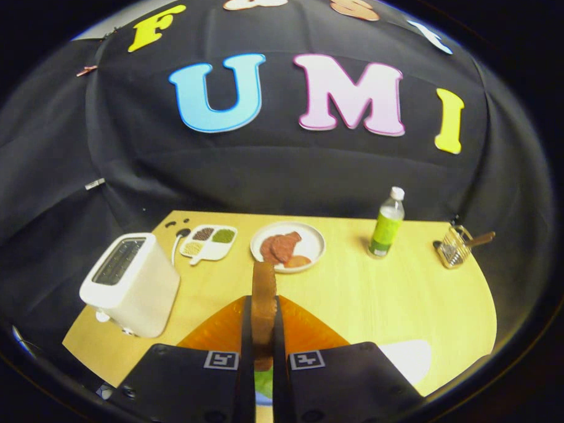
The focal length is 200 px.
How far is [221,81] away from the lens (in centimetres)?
48.7

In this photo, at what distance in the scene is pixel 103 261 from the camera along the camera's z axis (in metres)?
0.265

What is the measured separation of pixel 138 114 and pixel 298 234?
79.6cm

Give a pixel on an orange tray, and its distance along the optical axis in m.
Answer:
(309, 330), 0.090 m

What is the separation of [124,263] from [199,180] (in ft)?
1.627

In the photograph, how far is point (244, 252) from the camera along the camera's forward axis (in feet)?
1.767

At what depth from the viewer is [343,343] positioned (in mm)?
76

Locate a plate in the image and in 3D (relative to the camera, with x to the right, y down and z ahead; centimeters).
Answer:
[318, 244], at (10.2, 10.4, 55.4)

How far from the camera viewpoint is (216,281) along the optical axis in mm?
440

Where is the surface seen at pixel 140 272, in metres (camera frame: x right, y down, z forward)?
(-0.242, 0.119, 0.271)

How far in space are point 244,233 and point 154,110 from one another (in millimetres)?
626

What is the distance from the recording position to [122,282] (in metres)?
0.227

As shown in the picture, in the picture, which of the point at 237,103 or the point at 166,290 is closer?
the point at 166,290

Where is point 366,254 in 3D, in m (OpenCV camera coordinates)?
(0.237, 0.135, 0.520)

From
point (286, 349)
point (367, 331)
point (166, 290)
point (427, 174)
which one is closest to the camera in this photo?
point (286, 349)

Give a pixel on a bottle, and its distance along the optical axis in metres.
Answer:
[386,228], 0.439 metres

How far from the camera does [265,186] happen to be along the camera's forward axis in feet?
2.274

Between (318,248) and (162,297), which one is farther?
(318,248)

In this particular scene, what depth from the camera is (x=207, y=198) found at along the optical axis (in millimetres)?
754

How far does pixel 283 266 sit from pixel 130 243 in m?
0.363
